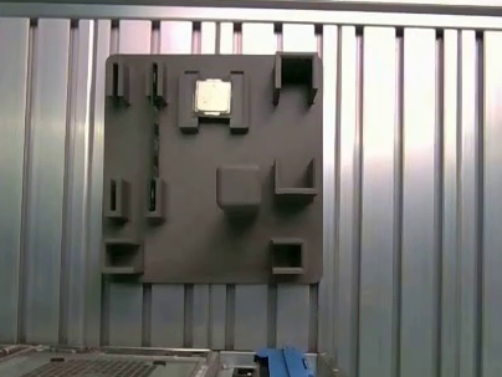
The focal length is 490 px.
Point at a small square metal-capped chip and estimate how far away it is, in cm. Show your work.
Pixel: (211, 92)
Opposite edges: (213, 80), (213, 116)
Span in pixels = 116 - 80 = 36 px
Physical span ≈ 3.4 cm
Distance = focal length · physical span / span in pixels = 490 · 3.4 / 36 = 46.3 cm
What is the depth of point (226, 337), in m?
0.466
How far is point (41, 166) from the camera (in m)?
0.468
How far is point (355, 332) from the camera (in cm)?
46.9
